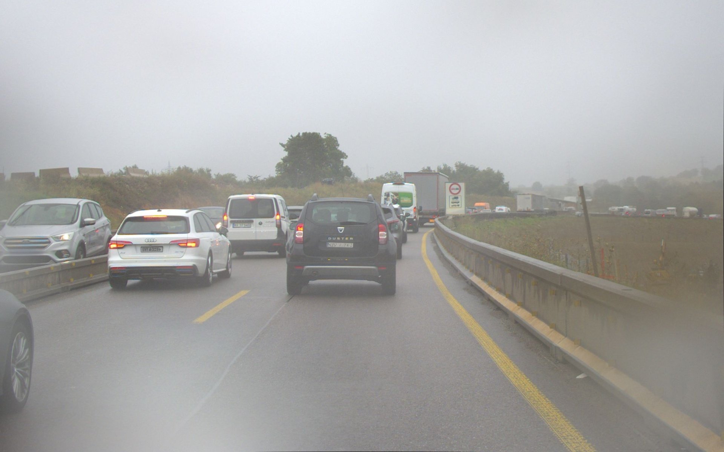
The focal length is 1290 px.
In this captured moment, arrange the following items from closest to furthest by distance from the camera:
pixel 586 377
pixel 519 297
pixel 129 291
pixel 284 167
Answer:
pixel 586 377 → pixel 519 297 → pixel 284 167 → pixel 129 291

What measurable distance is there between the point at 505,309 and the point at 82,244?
14.6 m

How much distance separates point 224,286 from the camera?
22602 mm

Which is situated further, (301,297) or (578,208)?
(301,297)

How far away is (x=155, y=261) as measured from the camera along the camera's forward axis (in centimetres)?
2200

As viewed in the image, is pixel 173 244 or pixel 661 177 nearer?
pixel 661 177

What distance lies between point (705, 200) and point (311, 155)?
792 centimetres

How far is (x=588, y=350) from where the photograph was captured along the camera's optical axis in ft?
36.3

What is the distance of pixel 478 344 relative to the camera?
46.9 feet

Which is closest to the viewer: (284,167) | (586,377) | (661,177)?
(586,377)

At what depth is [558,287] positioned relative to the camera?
14.3 metres

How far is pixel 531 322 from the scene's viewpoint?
1427 cm

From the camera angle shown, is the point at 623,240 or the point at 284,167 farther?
the point at 284,167

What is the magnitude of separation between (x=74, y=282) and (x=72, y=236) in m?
5.03

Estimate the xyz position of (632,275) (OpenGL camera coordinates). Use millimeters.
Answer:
(2982, -593, -14107)

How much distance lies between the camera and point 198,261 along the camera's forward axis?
2209 centimetres

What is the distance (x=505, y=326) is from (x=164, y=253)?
30.2ft

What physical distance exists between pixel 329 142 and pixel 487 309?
6782 mm

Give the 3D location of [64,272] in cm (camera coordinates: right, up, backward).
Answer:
(-499, -87, -2186)

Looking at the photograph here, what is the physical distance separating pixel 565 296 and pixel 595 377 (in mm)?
2027

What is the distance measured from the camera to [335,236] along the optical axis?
20.4 metres

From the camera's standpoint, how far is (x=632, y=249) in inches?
555

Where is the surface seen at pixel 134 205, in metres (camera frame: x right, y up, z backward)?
(-3.84, 0.27, -22.09)
